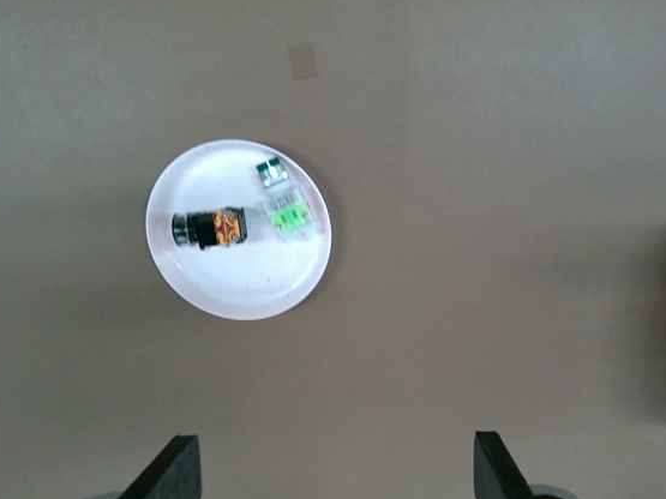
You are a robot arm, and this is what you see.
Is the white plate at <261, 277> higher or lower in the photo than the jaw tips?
higher
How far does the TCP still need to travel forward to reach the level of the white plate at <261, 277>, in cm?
33.8 cm
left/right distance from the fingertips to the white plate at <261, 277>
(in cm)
10.7 cm to the left
